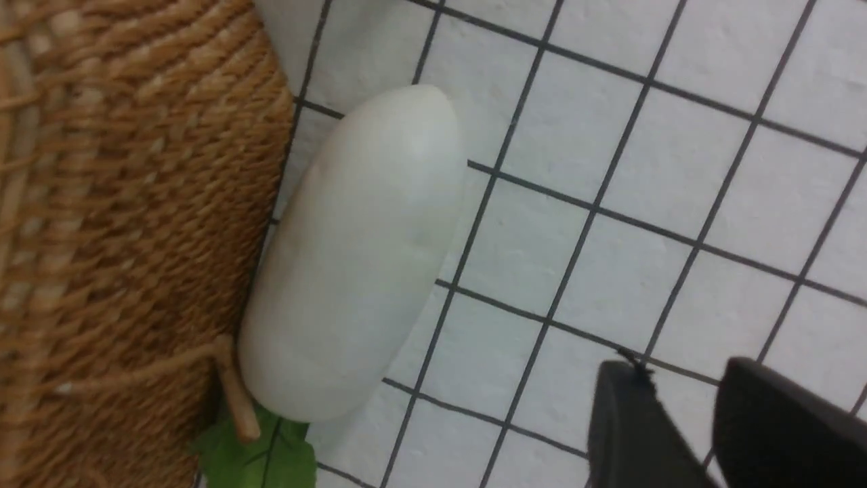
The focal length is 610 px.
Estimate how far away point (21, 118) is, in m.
0.12
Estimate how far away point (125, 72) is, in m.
0.14
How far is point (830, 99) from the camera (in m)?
0.20
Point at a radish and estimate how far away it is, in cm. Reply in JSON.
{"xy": [359, 257], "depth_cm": 19.4}
